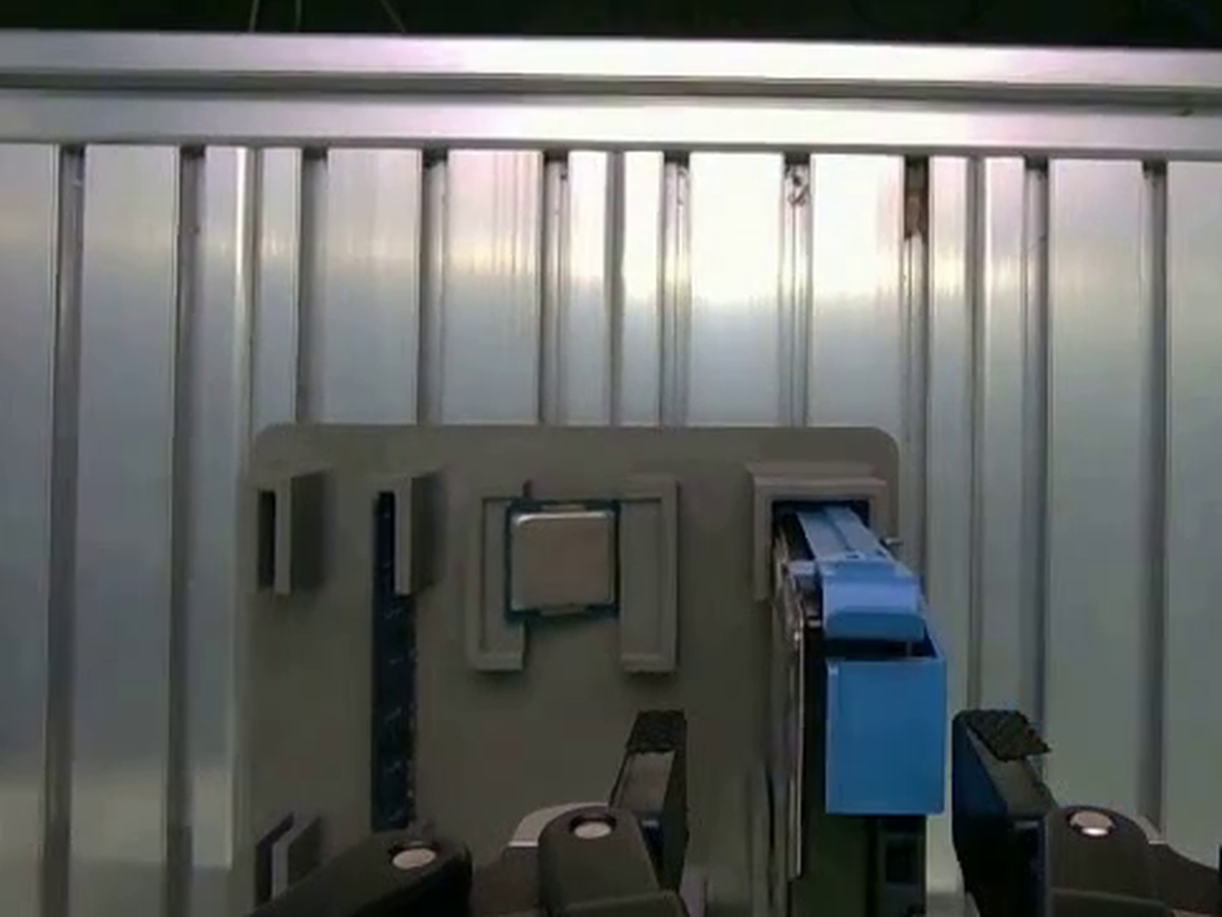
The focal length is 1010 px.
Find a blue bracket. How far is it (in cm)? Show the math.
Pixel: (884, 665)
Edge pixels: (826, 665), (937, 653)
Size in pixels = sqrt((937 - 826)**2 + (665 - 653)**2) = 112 px
Physical size ~ 2.0 cm
Distance = focal length * physical size / size in pixels = 1010 * 2.0 / 112 = 18.0 cm
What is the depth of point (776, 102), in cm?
33.5
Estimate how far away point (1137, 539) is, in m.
0.334
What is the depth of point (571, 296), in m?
0.332
